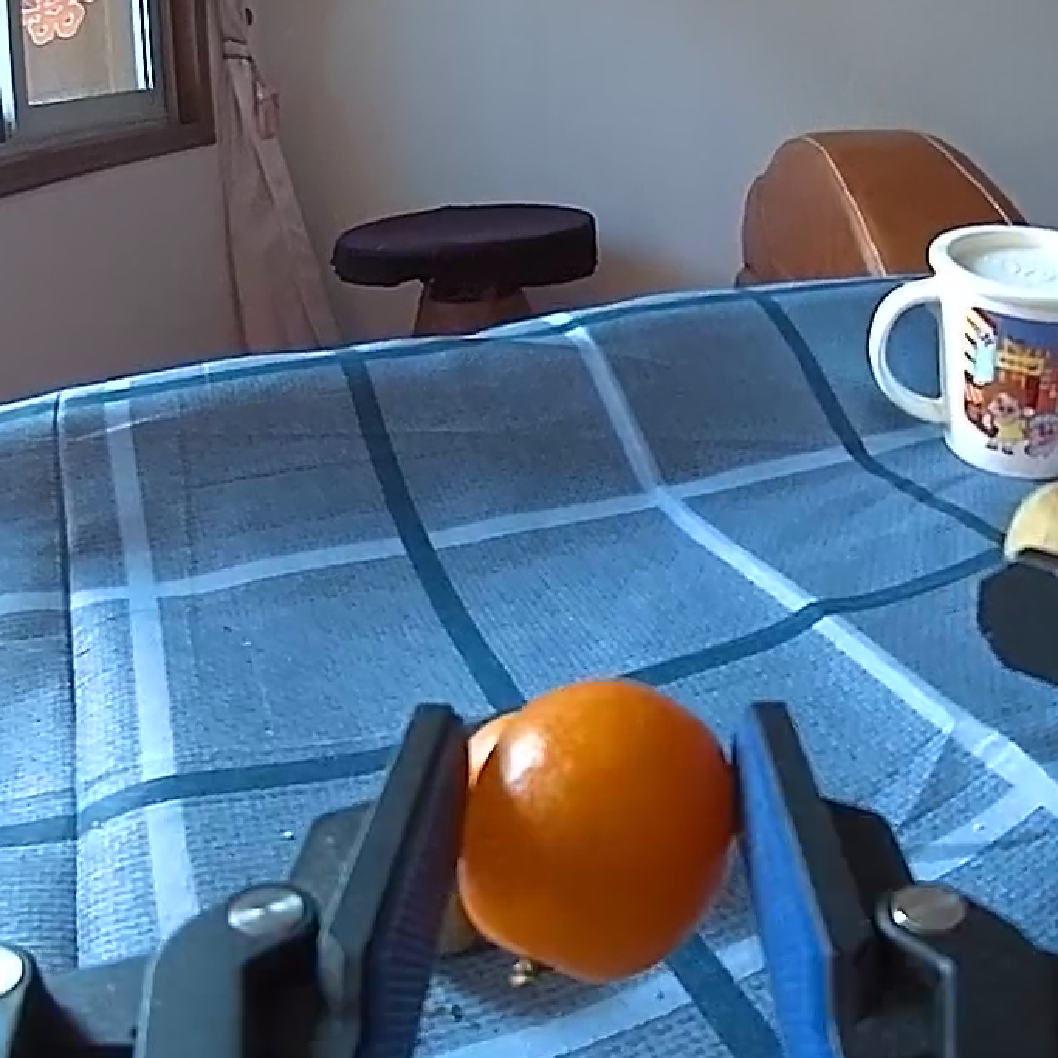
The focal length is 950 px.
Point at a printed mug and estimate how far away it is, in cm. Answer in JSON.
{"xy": [1032, 299], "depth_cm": 35.8}
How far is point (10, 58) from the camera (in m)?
1.389
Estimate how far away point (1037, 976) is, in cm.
6.6
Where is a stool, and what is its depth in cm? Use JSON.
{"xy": [473, 257], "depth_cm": 196.7}
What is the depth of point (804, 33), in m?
2.185
